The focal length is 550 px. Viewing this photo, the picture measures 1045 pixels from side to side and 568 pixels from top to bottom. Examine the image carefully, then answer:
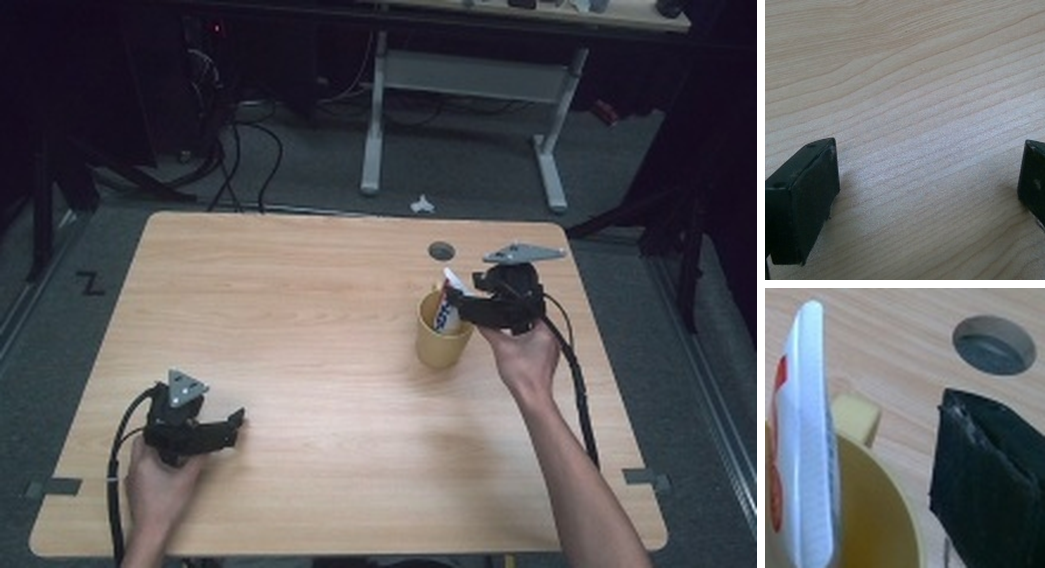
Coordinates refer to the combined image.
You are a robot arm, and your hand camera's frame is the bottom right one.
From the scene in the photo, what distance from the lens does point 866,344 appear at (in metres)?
0.330

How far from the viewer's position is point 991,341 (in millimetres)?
368

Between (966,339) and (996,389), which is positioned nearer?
(996,389)

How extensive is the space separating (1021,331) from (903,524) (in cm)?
23.0

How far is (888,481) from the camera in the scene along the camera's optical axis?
16.6 centimetres

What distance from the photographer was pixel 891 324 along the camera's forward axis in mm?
344

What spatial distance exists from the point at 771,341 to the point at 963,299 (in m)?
0.130

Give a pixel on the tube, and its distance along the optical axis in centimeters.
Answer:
[806,451], 10.4 centimeters

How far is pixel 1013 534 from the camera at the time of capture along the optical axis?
0.084m

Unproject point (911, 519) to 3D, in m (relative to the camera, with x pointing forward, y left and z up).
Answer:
(0.158, -0.001, -0.026)

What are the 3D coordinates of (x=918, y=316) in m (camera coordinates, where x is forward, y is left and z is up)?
(0.352, -0.007, 0.070)

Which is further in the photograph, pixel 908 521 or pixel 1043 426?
pixel 1043 426

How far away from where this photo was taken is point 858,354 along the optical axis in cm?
32.5

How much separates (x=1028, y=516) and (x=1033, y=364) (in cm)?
27.7

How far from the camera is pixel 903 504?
0.161 metres

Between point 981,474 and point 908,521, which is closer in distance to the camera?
point 981,474

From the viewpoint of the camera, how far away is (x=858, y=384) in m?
0.312

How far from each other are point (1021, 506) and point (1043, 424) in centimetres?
24.6
